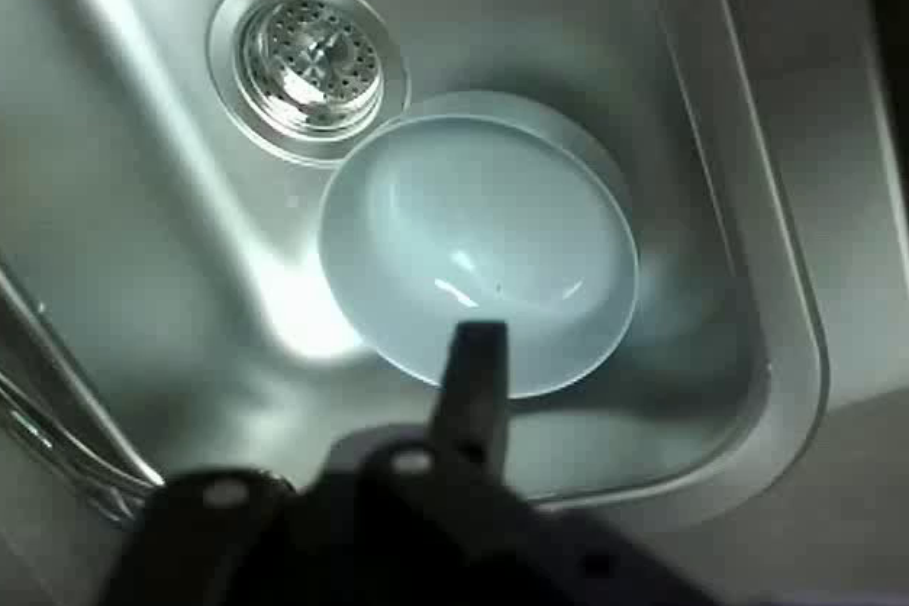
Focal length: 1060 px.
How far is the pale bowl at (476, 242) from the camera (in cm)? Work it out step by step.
True size ≈ 17.7 cm
Edges: (321, 214), (640, 267)
Apparent size = √((640 − 321)² + (267 − 214)²) = 323 px
Depth = focal length × true size / apparent size = 1060 × 17.7 / 323 = 58.1 cm
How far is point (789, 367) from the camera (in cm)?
45.4
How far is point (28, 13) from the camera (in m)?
0.558
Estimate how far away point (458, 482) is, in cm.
11.3
